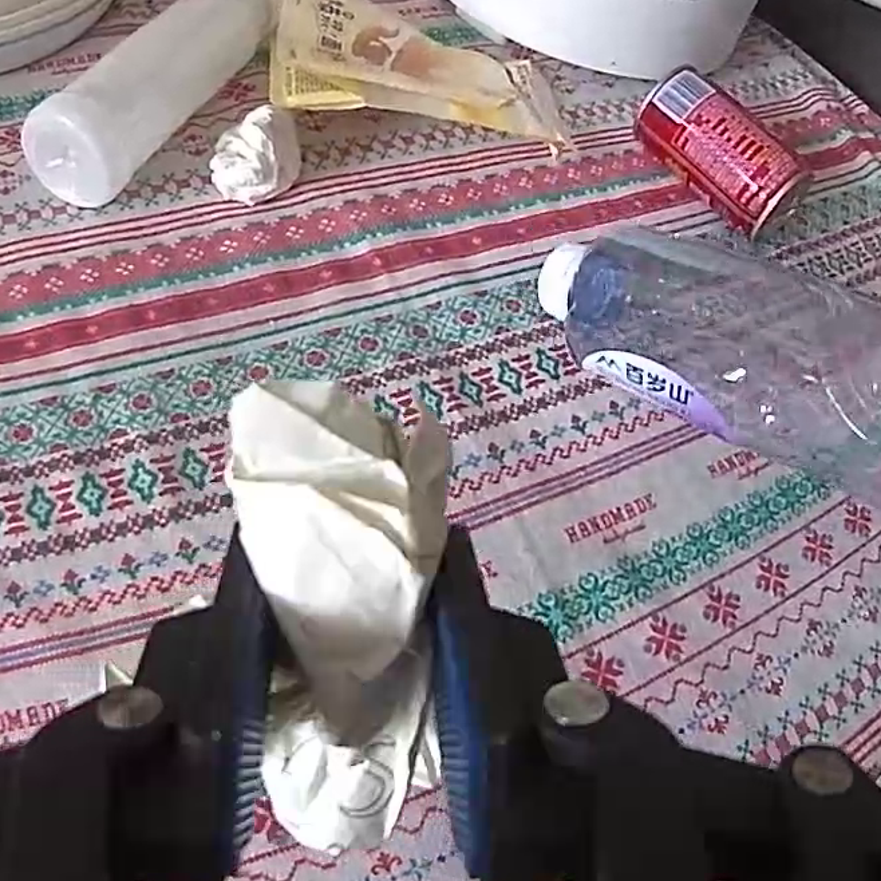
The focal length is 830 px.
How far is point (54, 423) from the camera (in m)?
0.270
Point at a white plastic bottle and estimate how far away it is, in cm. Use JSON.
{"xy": [103, 127], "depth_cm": 30.6}
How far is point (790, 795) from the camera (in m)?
0.061
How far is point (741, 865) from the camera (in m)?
0.062
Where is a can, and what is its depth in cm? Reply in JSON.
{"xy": [691, 121], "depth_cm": 36.2}
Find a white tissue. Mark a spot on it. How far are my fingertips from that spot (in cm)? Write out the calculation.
Where the fingertips would meet: at (345, 559), depth ≈ 13.1 cm
White tissue: at (252, 157), depth ≈ 33.2 cm
Forward = object depth - fingertip depth = 33.2 - 13.1 = 20.1 cm
Right of the fingertips ≈ -3.9 cm
Down from the fingertips ≈ -11.2 cm
Straight-line distance = √(forward² + right² + down²) = √(20.1² + (-3.9)² + (-11.2)²) = 23.3 cm
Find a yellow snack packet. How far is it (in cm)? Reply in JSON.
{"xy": [342, 55], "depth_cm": 36.8}
